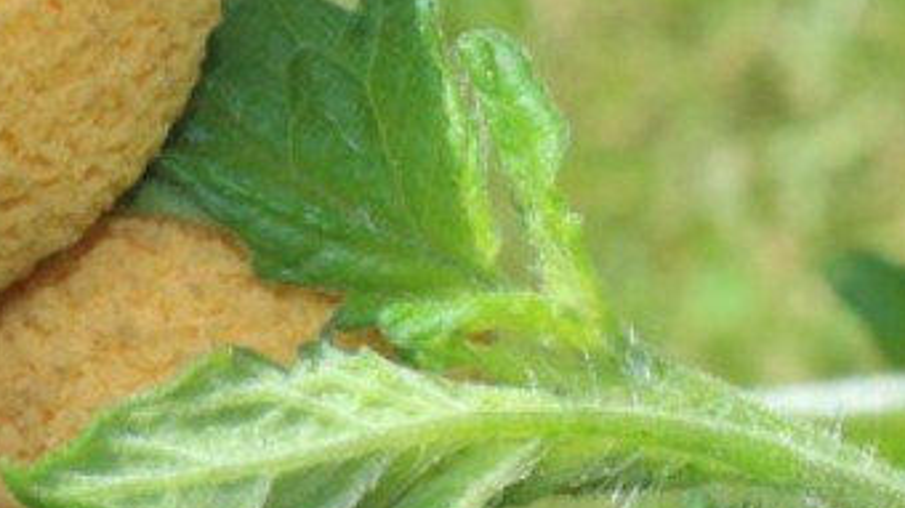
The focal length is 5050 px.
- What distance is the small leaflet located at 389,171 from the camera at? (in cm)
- Looks like 18.9 centimeters.
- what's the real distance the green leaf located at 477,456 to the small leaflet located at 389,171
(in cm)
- 1.3 centimeters
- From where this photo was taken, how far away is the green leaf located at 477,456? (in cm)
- I'd say 18.1 centimeters.
